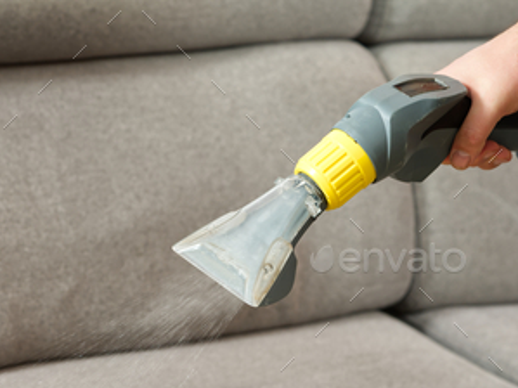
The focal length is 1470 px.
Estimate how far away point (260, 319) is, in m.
2.09
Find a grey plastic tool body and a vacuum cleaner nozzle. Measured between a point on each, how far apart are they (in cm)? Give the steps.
Grey plastic tool body: at (428, 127), depth ≈ 137.2 cm
Vacuum cleaner nozzle: at (257, 241), depth ≈ 134.7 cm
Offset in the image plane ≈ 19.6 cm
Depth offset = 137.2 − 134.7 = 2.5 cm
Total distance = √(offset in the image plane² + depth offset²) = √(19.6² + 2.5²) = 19.8 cm
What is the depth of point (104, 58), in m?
2.05
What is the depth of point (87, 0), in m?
1.93
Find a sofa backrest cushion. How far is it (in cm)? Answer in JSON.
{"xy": [99, 198], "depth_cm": 195.3}
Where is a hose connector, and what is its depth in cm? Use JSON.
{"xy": [336, 167], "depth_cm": 133.2}
